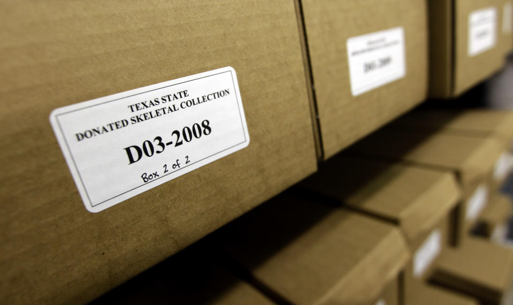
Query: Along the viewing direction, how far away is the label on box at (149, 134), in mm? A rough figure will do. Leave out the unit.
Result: 174
